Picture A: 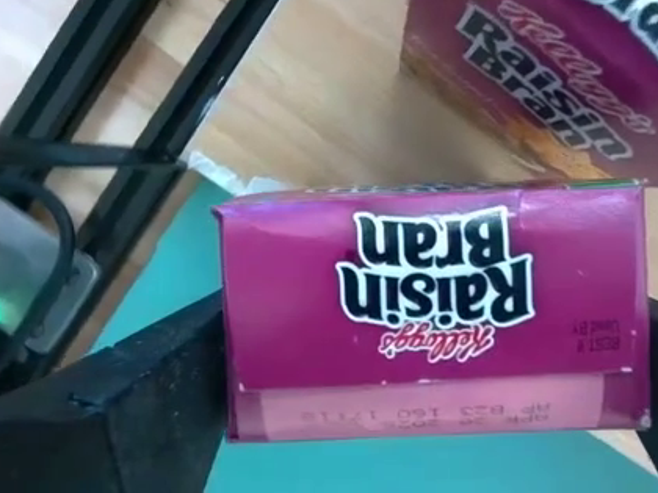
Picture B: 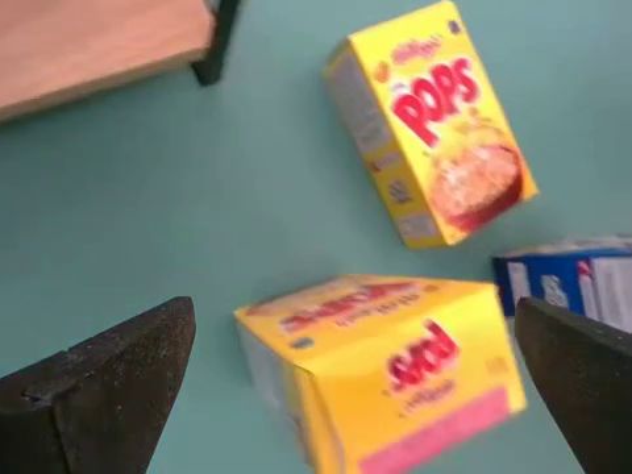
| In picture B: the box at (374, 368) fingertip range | 2.0 cm. |
